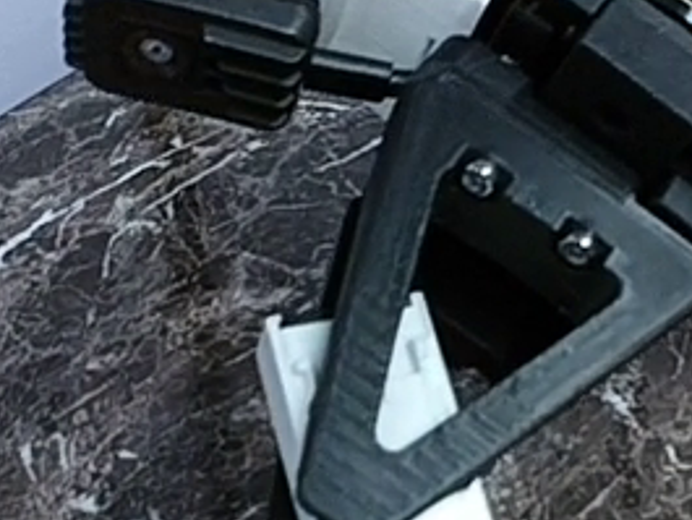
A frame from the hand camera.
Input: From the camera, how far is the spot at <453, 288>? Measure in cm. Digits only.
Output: 17.1
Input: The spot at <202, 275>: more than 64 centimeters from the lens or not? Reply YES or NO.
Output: NO
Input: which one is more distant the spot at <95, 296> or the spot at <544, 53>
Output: spot at <95, 296>
